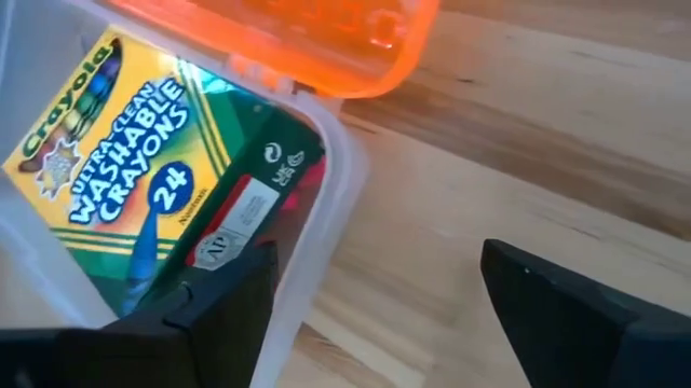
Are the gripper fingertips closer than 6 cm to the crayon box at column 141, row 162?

no

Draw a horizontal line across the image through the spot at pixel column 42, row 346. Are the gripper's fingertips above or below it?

above

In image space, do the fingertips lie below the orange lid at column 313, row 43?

yes

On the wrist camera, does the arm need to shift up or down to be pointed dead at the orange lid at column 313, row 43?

up

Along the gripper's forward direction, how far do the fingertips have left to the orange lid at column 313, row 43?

5.0 cm

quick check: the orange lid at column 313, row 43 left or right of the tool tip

left

